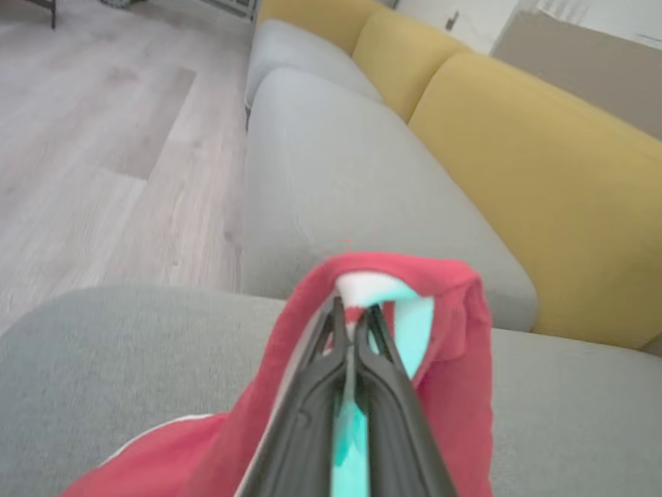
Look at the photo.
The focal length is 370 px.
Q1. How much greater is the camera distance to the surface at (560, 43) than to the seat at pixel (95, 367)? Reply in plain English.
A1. The surface at (560, 43) is 906 mm farther back.

